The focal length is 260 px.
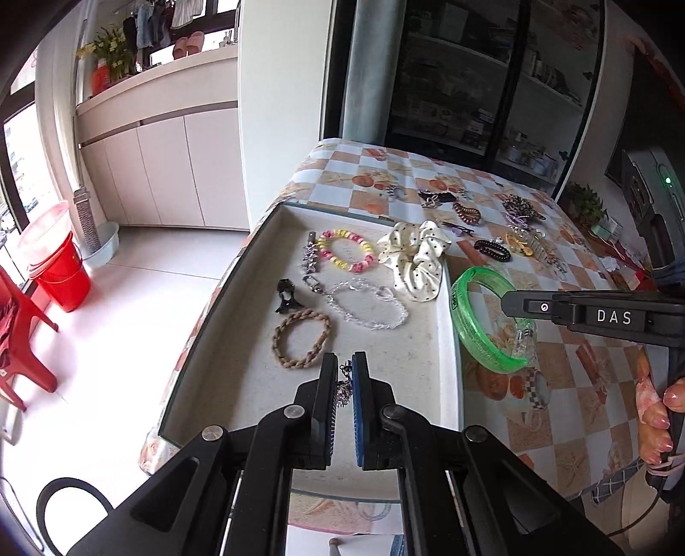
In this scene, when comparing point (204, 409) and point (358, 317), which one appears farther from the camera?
point (358, 317)

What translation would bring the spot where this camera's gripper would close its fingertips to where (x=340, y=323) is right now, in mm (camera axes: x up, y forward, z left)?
(6, 118, 5)

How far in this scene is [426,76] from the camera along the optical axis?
2.451 feet

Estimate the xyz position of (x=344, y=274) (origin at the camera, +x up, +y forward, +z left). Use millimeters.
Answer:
(20, 292, 1)

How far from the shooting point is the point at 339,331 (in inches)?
9.57

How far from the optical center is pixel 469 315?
0.457 ft

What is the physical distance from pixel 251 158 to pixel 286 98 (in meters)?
0.24

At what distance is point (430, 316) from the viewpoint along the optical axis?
27.1 cm

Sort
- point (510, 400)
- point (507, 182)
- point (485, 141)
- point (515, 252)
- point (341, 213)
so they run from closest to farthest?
point (510, 400) < point (341, 213) < point (515, 252) < point (507, 182) < point (485, 141)

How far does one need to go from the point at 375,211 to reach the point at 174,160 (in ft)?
3.26

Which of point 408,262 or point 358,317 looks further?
point 408,262

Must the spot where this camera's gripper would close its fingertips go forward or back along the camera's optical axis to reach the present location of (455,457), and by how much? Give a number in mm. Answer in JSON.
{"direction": "back", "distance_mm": 71}

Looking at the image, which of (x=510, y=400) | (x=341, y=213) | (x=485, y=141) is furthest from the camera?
(x=485, y=141)

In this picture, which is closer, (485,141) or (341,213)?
(341,213)

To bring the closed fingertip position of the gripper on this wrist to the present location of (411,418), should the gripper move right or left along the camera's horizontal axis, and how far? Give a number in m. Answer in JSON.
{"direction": "right", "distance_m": 0.020}

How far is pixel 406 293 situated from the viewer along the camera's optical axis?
0.905ft

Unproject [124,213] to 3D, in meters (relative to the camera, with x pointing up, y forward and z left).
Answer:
(0.452, 1.056, 1.254)

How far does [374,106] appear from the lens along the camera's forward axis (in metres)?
0.59

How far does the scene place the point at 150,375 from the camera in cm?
71.3

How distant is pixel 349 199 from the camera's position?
41.4 centimetres

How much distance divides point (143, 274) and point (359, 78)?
120.1 centimetres

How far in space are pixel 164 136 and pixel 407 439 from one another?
124.2 cm

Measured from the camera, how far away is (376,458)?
65 mm

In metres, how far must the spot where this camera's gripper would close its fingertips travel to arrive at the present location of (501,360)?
0.09

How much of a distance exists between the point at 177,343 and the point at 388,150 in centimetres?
94.3

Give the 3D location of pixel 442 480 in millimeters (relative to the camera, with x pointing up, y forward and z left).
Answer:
(-43, 46, -22)
